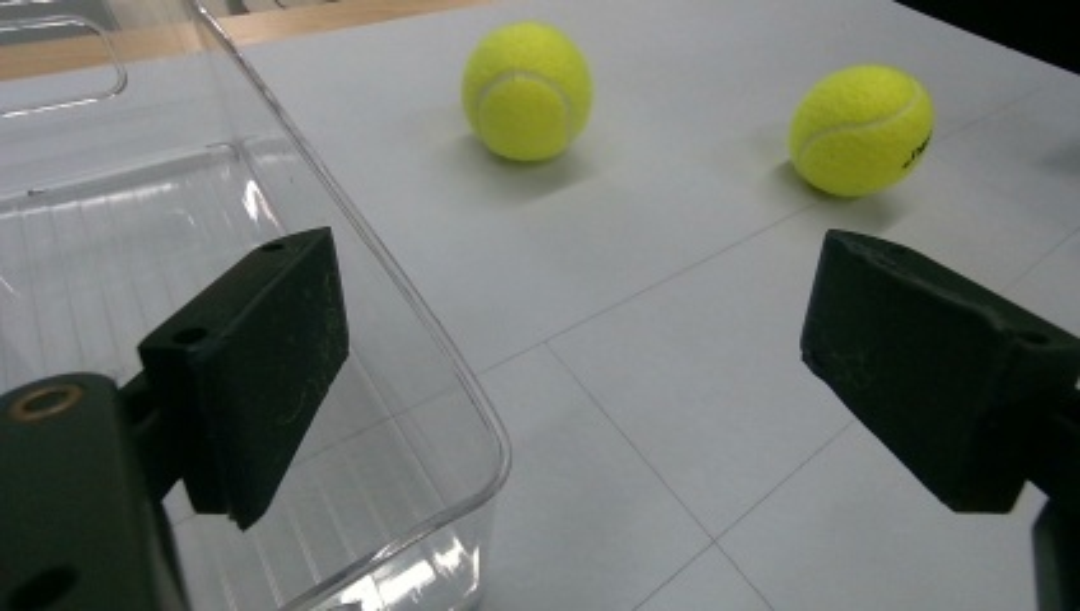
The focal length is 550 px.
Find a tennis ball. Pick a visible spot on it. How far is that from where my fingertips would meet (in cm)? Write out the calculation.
Where the fingertips would meet: pixel (564, 281), depth ~ 10.8 cm
Tennis ball: pixel (864, 115), depth ~ 26.2 cm
Ahead = object depth - fingertip depth = 26.2 - 10.8 = 15.4 cm
Right of the fingertips ~ 15.1 cm
Down from the fingertips ~ -8.6 cm
Total distance = sqrt(ahead**2 + right**2 + down**2) = sqrt(15.4**2 + 15.1**2 + (-8.6)**2) = 23.2 cm
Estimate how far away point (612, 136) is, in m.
0.33
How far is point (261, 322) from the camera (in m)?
0.07
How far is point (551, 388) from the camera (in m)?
0.20
